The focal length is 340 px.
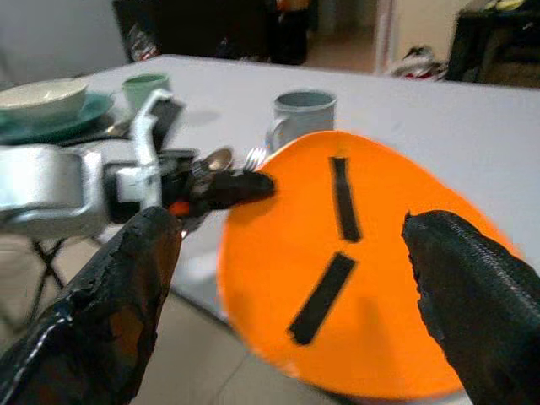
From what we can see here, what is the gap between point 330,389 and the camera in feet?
0.657

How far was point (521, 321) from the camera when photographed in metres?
0.061

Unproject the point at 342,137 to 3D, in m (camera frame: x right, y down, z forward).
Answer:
(0.073, -0.061, 0.338)

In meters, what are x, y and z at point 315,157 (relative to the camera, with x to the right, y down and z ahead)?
(0.045, -0.041, 0.332)

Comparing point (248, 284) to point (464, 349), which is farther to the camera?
point (248, 284)

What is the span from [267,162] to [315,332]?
15.1cm

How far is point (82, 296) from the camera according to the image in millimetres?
61

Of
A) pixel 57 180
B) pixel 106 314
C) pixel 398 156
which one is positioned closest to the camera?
pixel 106 314

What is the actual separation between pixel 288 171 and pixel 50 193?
0.189 meters

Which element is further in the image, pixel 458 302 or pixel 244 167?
pixel 244 167

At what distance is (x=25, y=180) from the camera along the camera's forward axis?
0.214 m

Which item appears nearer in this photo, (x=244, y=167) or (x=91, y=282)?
(x=91, y=282)

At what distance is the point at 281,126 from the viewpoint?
1.344 ft

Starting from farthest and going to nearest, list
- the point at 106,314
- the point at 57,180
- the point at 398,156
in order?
1. the point at 398,156
2. the point at 57,180
3. the point at 106,314

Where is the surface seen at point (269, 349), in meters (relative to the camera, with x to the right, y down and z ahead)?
(0.000, 0.097, 0.221)

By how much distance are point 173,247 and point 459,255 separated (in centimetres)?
7.2

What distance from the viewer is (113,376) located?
0.065m

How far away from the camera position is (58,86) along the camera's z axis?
66.1 cm

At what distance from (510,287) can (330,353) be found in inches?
6.97

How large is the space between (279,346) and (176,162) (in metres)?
0.154

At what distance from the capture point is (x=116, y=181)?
24.7 centimetres

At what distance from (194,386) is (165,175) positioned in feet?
2.632

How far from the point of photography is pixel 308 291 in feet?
0.839
